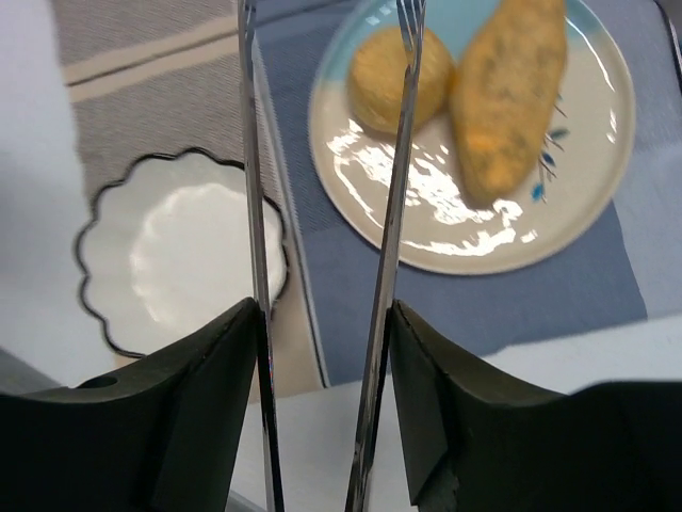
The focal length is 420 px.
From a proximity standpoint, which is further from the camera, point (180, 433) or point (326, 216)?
point (326, 216)

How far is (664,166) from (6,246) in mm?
476

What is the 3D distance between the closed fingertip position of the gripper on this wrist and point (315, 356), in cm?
14.8

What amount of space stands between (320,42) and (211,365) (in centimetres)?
27.2

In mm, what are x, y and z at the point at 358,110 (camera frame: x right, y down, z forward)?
(11, -98, 268)

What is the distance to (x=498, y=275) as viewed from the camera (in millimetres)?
274

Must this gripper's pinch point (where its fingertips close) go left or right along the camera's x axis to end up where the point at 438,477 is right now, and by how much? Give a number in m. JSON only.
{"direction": "right", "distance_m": 0.024}

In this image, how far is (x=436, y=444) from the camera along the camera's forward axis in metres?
0.077

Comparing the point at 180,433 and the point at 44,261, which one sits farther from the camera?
the point at 44,261

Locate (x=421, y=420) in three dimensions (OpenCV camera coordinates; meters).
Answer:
(0.017, 0.034, 0.090)

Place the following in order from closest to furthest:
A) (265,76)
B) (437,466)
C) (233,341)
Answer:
(437,466) < (233,341) < (265,76)

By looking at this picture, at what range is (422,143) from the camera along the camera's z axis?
0.923ft

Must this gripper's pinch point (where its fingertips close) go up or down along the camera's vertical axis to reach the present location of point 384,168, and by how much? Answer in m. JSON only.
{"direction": "up", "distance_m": 0.081}

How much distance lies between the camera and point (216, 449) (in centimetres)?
9.9

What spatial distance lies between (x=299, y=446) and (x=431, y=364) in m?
0.231

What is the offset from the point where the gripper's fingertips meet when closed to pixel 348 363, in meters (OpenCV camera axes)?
(0.012, 0.052, 0.137)

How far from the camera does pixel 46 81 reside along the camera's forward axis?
324 mm

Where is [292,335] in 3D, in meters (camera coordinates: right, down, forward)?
(-0.034, 0.051, 0.291)

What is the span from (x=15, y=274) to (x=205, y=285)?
0.159 metres

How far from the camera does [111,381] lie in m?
0.076

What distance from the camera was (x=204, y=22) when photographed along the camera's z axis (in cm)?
30.8

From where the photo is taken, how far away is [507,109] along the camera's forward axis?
0.771 ft

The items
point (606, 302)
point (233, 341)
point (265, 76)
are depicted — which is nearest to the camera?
point (233, 341)

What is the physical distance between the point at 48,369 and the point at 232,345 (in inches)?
11.22

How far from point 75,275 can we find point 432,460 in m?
0.321

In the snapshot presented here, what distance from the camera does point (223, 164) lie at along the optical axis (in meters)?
0.260

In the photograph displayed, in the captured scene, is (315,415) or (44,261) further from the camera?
(44,261)
